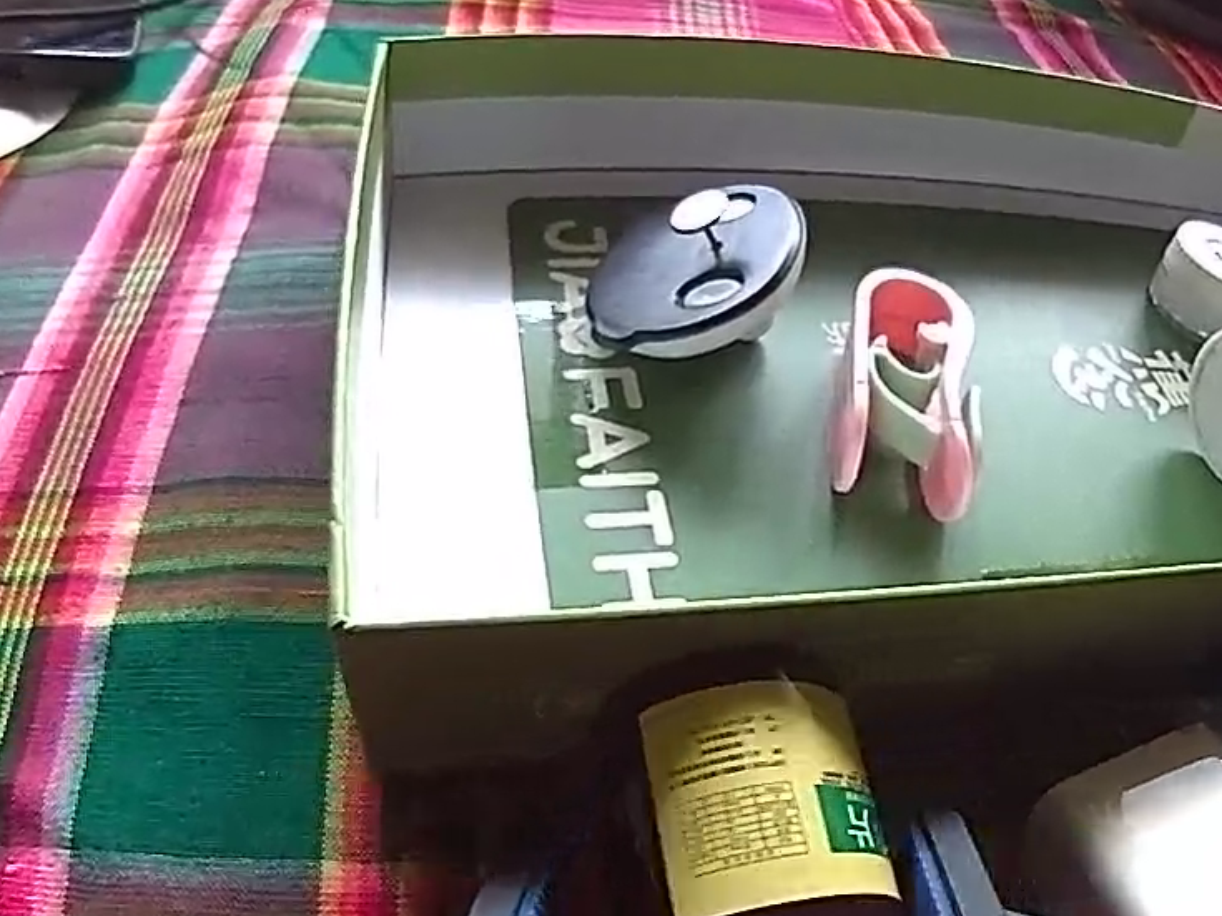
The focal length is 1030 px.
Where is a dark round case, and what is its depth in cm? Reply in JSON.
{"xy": [702, 268], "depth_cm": 17.1}
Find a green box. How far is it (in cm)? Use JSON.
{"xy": [1061, 605], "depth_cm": 12.2}
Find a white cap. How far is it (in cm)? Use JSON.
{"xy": [1214, 276], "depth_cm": 20.3}
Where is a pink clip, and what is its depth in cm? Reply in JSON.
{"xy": [906, 393], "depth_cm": 17.0}
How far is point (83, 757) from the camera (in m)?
0.121
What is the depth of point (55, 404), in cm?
15.6
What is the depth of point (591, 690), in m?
0.117
